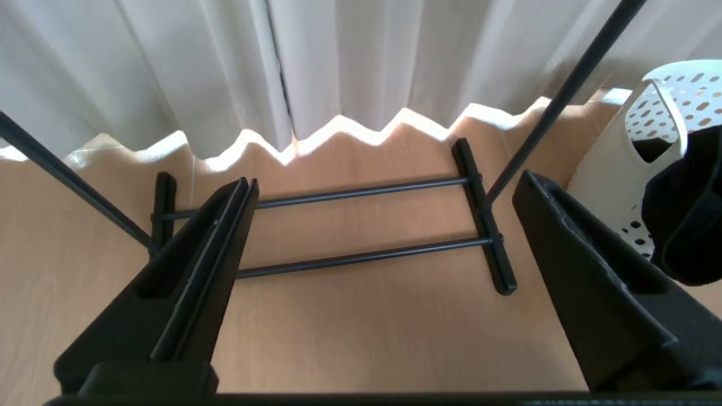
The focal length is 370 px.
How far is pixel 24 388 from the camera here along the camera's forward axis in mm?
699

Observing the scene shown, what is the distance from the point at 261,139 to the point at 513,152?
0.682m

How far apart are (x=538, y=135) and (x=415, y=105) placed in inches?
16.59

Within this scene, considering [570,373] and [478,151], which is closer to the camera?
[570,373]

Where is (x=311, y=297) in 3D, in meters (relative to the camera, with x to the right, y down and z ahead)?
(-0.097, 0.205, 0.795)

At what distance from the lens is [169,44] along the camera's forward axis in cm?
65.9

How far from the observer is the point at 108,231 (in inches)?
34.09

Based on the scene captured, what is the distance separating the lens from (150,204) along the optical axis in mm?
890

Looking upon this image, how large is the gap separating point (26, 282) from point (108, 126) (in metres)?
0.388

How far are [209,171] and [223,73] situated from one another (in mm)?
278

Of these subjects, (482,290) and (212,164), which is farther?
(212,164)

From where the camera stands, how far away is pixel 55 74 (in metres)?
0.739

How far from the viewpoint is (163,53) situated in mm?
664

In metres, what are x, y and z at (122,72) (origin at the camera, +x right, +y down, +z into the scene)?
(-0.473, -0.263, 0.735)

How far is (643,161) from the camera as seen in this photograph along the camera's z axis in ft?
2.026

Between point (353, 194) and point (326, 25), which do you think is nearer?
point (326, 25)

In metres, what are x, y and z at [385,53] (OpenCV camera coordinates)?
(0.060, -0.311, 0.764)

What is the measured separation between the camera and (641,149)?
63.4 cm

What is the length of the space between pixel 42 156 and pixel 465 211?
0.810 metres

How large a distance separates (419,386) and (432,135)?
2.067 ft

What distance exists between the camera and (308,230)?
869mm
